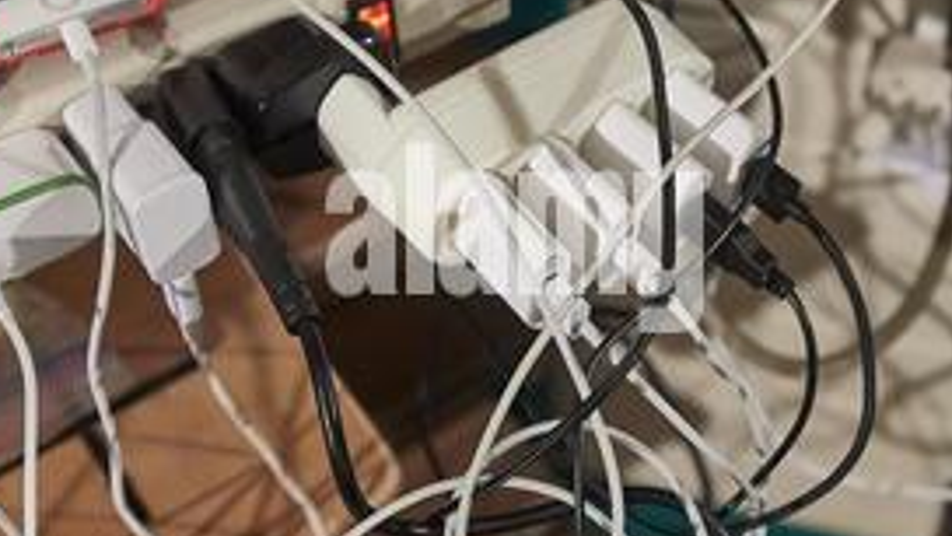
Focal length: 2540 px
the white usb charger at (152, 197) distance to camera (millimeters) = 833
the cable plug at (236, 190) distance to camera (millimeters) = 847
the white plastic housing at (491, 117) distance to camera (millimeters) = 863
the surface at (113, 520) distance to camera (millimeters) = 965
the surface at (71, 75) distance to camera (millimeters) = 851
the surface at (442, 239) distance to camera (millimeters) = 850
